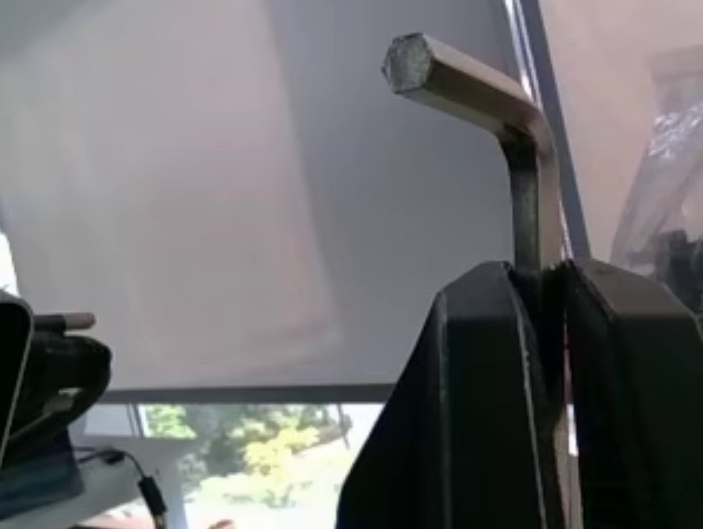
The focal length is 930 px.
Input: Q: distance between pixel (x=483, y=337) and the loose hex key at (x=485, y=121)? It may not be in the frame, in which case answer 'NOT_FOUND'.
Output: about 29 millimeters
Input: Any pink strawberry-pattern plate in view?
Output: no
